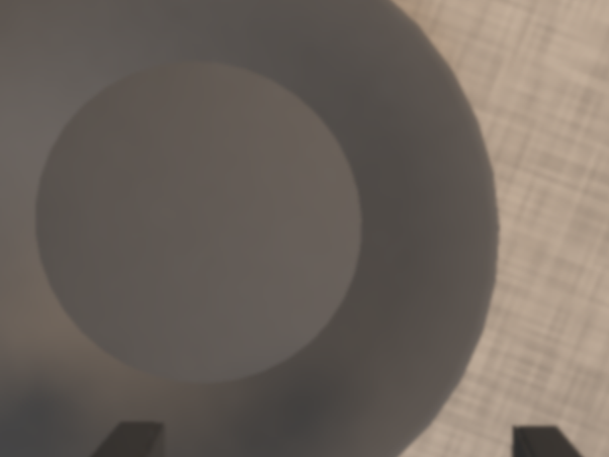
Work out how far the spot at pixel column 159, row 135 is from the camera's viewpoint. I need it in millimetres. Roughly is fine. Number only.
225
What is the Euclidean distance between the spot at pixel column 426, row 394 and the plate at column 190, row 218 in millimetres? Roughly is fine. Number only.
85
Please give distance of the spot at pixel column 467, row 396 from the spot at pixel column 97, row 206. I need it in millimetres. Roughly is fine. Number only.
127
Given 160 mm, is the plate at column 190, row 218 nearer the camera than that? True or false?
False
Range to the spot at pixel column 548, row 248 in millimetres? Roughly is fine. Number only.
230
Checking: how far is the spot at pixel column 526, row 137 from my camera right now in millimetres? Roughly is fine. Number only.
223
